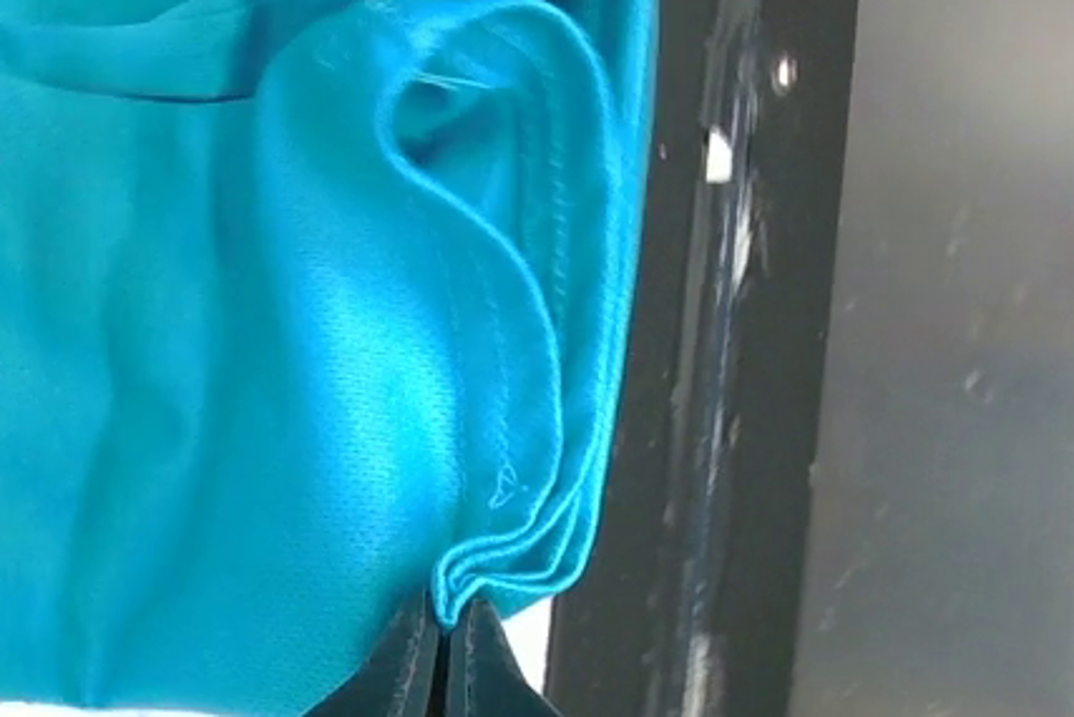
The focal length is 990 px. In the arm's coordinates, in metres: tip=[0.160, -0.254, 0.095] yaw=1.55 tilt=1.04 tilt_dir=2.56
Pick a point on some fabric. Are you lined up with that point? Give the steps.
Fabric: pixel (159, 260)
Going straight down, the gripper lands at: (214, 572)
Offset right in the picture: about -0.015 m
Offset up in the picture: about 0.061 m
Picture right, in the arm's axes = (cos(yaw), sin(yaw)) = (cos(1.55), sin(1.55)) = (0.021, 1.000)
Picture up, in the arm's axes = (-sin(yaw), cos(yaw)) = (-1.000, 0.021)
Move = offset right * picture right + offset up * picture up = -0.015 * (0.021, 1.000) + 0.061 * (-1.000, 0.021) = (-0.061, -0.014) m
Target = tip + move = (0.160, -0.254) + (-0.061, -0.014) = (0.099, -0.268) m
Length of the move = sqrt((-0.061)^2 + (-0.014)^2) = 0.063 m
Lined up (within 0.02 m)? 0.063 >= 0.02, so no
